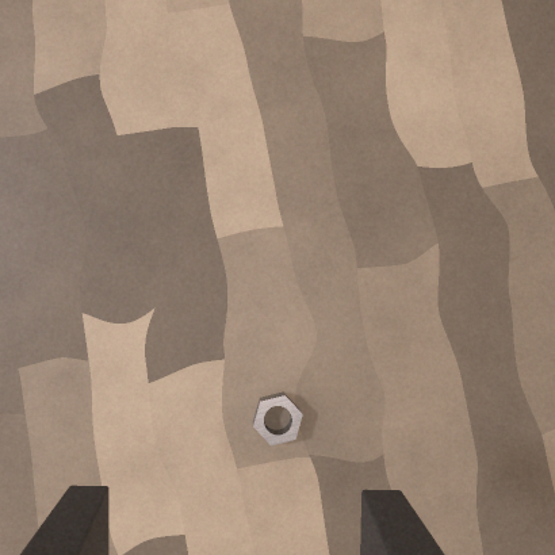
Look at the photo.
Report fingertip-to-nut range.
Roughly 219mm
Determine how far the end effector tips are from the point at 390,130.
Roughly 292mm
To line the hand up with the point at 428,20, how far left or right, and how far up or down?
Right by 121mm and up by 194mm
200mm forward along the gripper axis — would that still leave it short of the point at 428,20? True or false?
True
